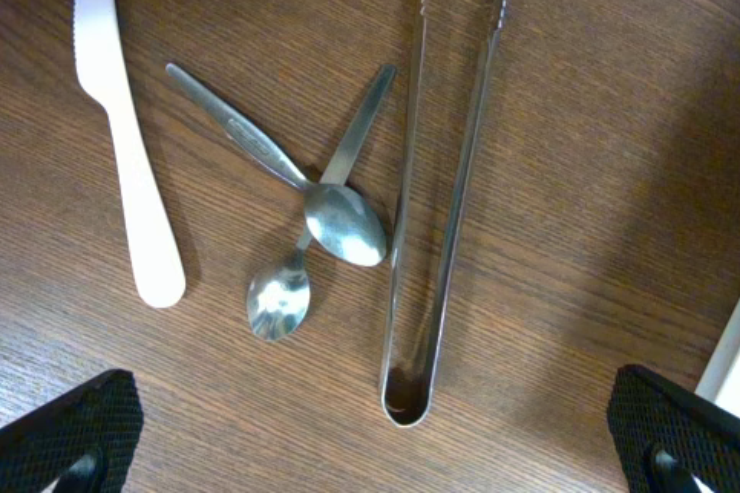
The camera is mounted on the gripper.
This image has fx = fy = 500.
### If someone pokes the left side of the slim metal utensil handle located at (409, 415) from the camera's perspective, does it slide farther or closer with respect to the long metal handle located at (242, 130)?
Farther

### Coming at the long metal handle located at (242, 130) from the side nearest the gripper: is that from the right or left in the image?
Right

